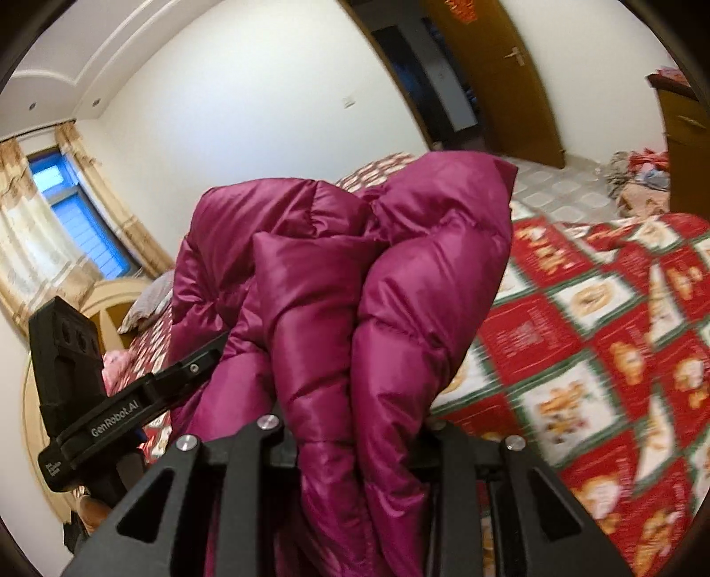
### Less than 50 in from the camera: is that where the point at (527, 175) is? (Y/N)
N.

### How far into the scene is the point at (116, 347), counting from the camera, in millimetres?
1261 mm.

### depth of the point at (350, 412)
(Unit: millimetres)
77 mm.

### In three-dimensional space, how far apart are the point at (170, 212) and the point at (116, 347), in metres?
1.457 m.

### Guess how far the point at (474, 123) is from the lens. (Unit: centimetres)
302.1 cm.

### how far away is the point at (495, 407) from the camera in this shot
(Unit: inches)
7.7 in.

